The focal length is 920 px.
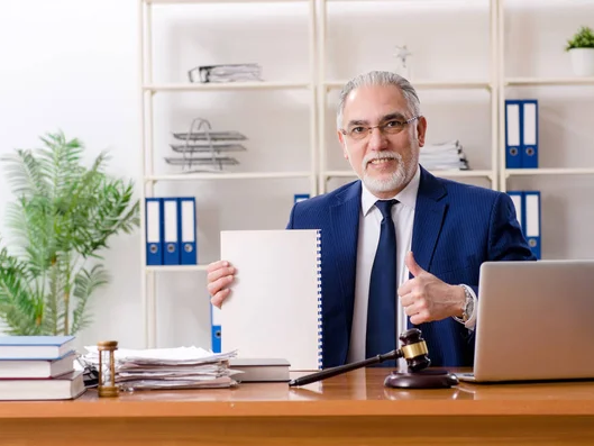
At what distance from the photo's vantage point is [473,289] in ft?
7.05

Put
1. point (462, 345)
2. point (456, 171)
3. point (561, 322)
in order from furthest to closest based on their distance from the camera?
point (456, 171)
point (462, 345)
point (561, 322)

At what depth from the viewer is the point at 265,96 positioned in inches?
178

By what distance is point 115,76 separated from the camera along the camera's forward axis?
456cm

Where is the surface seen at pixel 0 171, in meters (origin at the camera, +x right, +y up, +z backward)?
(-1.48, 0.26, -4.60)

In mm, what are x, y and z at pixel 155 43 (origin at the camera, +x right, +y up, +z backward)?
(-701, 890, -4555)

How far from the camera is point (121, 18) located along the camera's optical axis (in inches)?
180

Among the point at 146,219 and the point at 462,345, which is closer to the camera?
the point at 462,345

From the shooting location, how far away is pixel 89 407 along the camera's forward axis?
1590 millimetres

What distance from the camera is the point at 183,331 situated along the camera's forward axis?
14.9 ft

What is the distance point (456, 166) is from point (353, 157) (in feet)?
5.47

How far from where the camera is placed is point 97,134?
4555mm

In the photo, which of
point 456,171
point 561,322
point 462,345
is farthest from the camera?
point 456,171

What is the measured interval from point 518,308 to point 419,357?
0.21 metres

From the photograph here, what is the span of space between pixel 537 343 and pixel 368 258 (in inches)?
36.0

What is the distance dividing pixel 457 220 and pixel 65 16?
9.15ft

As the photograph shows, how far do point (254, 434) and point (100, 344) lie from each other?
325 millimetres

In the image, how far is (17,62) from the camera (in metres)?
4.61

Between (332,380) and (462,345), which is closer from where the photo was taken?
(332,380)

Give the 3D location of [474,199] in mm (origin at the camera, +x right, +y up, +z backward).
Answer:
(497, 66, -2565)

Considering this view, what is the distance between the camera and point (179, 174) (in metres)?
4.26

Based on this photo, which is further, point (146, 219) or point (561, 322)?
point (146, 219)

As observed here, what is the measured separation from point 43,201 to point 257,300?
8.08ft
